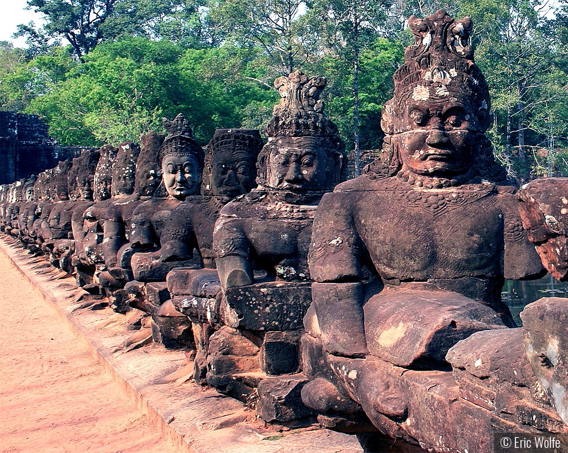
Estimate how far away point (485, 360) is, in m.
2.820
